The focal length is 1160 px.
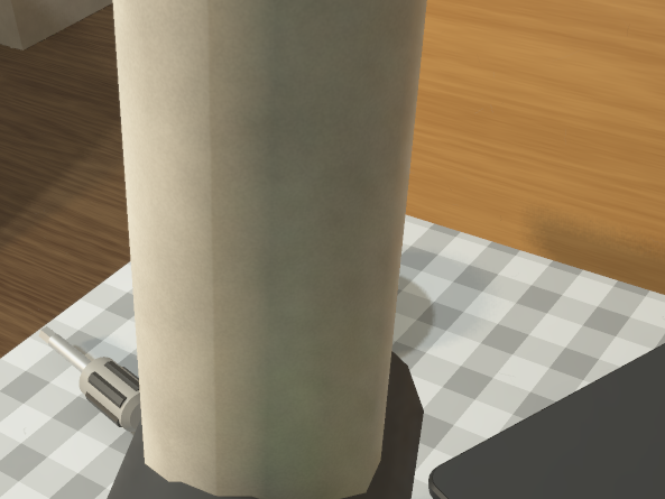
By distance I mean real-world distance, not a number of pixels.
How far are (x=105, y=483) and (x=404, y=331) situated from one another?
0.17m

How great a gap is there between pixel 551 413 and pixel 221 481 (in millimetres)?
273

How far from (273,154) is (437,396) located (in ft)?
1.13

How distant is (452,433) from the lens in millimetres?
540

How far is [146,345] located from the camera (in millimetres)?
287

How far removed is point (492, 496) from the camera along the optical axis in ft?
1.63

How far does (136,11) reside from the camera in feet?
0.76

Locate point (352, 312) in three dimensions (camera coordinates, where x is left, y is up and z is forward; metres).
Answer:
(-0.005, -0.015, 0.270)

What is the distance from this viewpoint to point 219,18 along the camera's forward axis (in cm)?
21.9

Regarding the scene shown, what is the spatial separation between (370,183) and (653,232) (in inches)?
23.16

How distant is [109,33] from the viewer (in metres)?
2.74

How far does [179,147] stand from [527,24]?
1.873ft

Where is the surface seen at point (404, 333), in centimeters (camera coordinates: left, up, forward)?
(-3.7, -4.4, 60.2)

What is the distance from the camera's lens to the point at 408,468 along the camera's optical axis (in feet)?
1.15

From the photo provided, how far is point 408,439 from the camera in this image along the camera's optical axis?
0.35 m

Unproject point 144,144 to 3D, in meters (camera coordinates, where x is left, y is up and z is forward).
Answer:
(0.040, 0.022, 0.248)

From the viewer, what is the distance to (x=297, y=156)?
0.24 meters
